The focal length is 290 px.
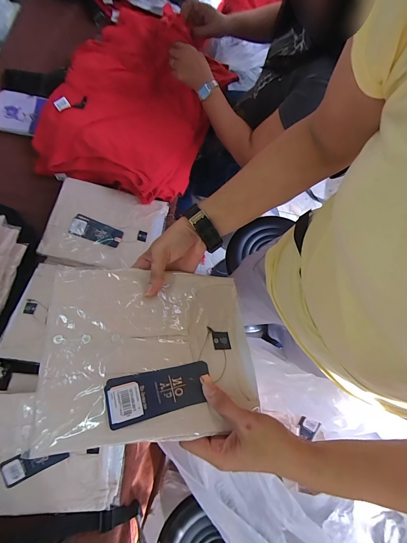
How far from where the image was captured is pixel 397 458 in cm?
28.8

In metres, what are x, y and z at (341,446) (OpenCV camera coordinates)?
(0.149, 0.188, 0.311)

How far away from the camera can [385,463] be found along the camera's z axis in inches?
11.20

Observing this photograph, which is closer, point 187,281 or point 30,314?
point 187,281

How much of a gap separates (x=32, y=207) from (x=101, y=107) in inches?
12.73

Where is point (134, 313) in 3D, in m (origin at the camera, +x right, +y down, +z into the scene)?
(-0.088, 0.054, 0.366)

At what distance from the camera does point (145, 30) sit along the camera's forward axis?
0.754m

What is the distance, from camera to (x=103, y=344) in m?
0.333

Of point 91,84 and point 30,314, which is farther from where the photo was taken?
point 91,84

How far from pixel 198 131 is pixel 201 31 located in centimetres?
22.4

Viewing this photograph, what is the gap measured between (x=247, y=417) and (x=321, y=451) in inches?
3.13

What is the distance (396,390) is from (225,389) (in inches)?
7.96

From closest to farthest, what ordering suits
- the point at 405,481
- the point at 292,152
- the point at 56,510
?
the point at 405,481, the point at 292,152, the point at 56,510

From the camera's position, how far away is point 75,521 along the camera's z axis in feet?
1.744

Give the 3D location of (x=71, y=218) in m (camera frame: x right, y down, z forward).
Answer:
(-0.318, -0.127, 0.695)

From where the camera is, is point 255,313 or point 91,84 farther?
point 91,84

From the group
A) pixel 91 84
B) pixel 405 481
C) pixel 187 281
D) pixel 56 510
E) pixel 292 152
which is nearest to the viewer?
pixel 405 481

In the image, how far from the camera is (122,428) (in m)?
0.293

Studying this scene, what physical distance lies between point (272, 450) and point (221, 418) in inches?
2.52

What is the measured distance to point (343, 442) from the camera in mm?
319

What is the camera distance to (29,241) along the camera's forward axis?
0.683 m

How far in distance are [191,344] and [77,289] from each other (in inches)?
6.35

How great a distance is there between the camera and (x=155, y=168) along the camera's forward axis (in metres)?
0.719
